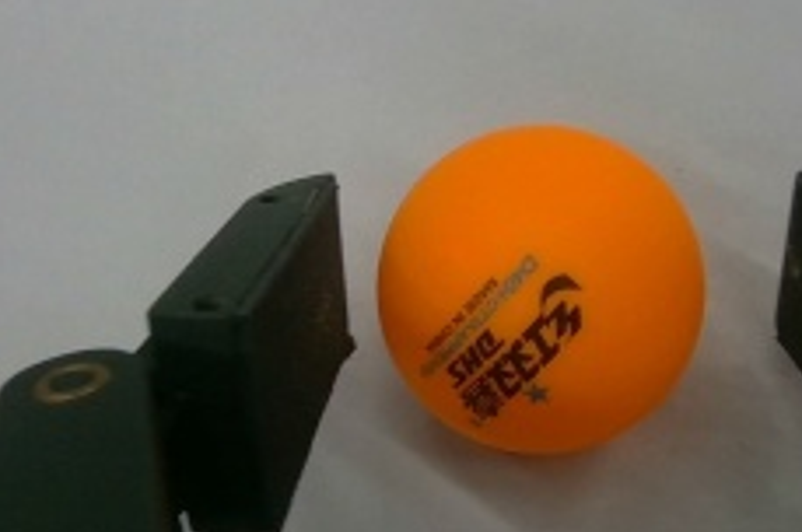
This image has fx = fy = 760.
the orange ball at (541, 271) span across (mm) ... 36
